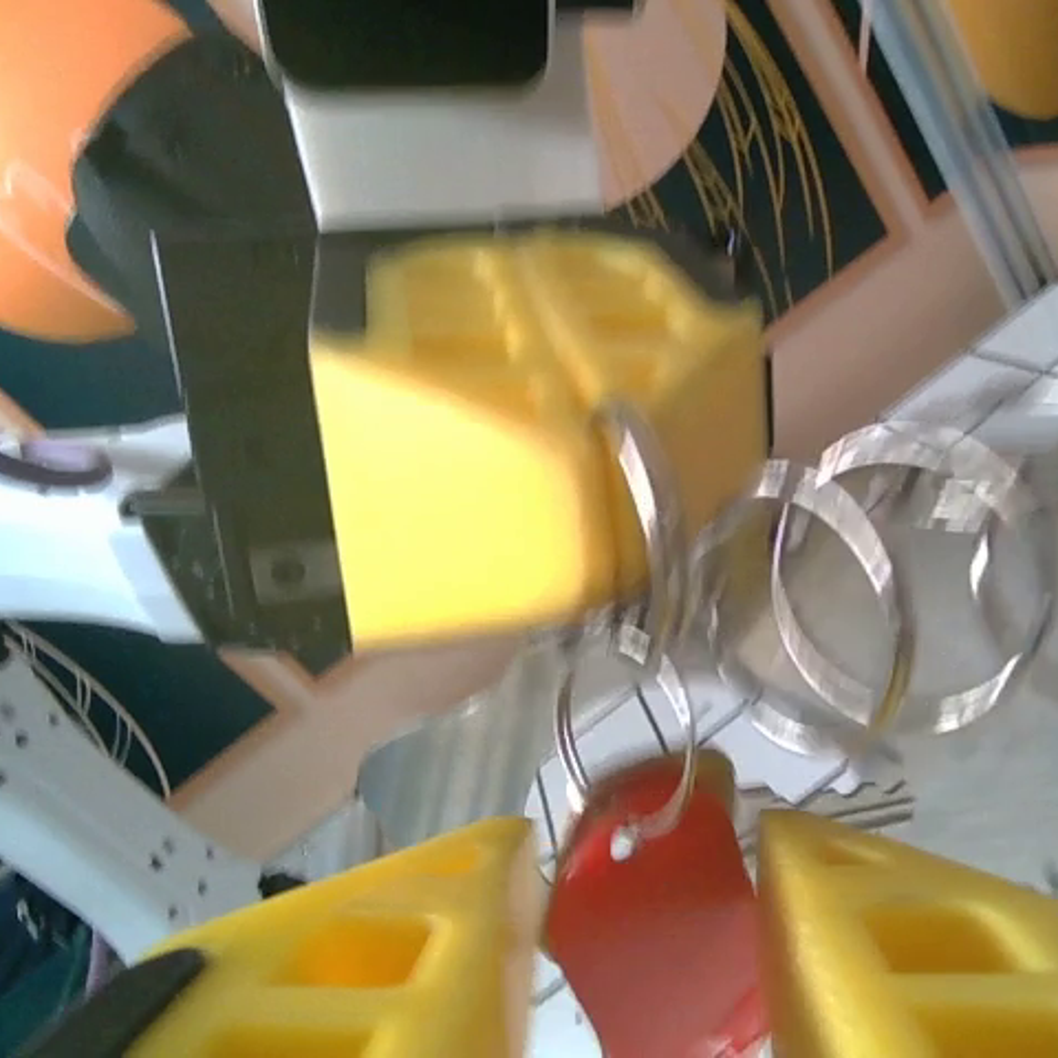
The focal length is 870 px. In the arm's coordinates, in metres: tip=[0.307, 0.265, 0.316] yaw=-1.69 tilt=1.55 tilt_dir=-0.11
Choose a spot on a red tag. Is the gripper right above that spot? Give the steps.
Red tag: pixel (651, 931)
Spot straight below the gripper: (686, 904)
Gap right in the picture ≈ -0.007 m
Gap up in the picture ≈ 0.003 m
Picture right, in the arm's axes = (cos(yaw), sin(yaw)) = (cos(-1.69), sin(-1.69)) = (-0.119, -0.993)
Picture up, in the arm's axes = (-sin(yaw), cos(yaw)) = (0.993, -0.119)
Move = gap right × picture right + gap up × picture up = -0.007 × (-0.119, -0.993) + 0.003 × (0.993, -0.119) = (0.004, 0.007) m
Target = tip + move = (0.307, 0.265) + (0.004, 0.007) = (0.311, 0.272) m
Distance to move = √(0.004² + 0.007²) = 0.008 m
Lined up (within 0.02 m)? 0.008 < 0.02, so yes
